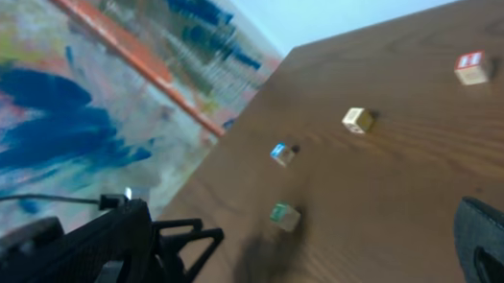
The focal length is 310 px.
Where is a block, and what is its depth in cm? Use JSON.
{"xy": [359, 118], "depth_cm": 49.0}
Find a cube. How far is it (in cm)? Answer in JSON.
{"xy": [471, 70], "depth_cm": 39.2}
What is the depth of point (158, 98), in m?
1.09
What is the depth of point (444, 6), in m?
0.58
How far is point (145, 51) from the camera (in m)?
1.05
